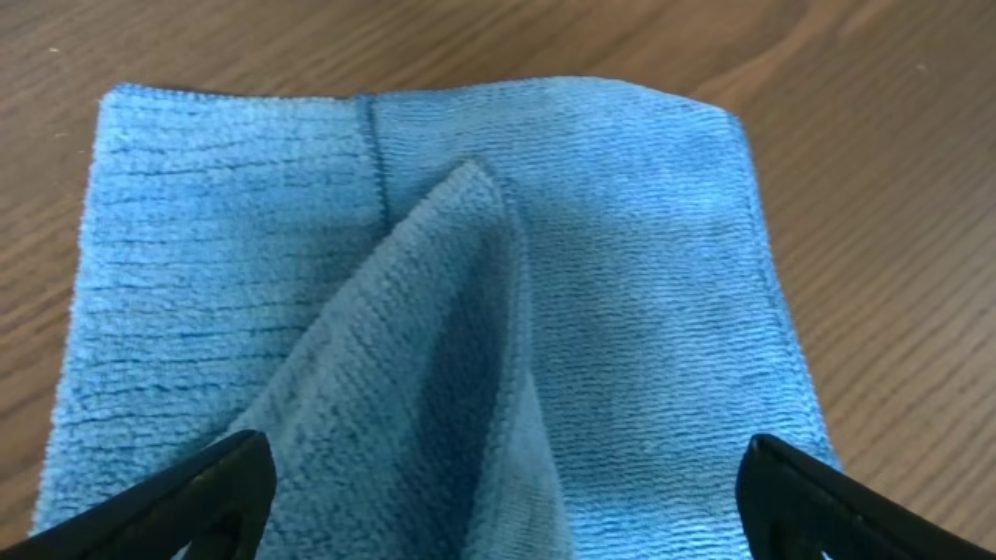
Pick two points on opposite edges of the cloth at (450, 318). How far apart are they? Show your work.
Real size ≈ 20.7 cm
Opposite edges: (72, 318), (788, 318)
Apparent size = 788 - 72 = 716 px
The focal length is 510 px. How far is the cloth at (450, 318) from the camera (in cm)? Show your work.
Distance = focal length × real size / apparent size = 510 × 20.7 / 716 = 14.7 cm
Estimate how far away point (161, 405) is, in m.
0.14
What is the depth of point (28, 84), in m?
0.18
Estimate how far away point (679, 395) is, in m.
0.14
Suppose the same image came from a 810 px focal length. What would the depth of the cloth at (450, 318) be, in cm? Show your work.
Distance = focal length × real size / apparent size = 810 × 20.7 / 716 = 23.4 cm
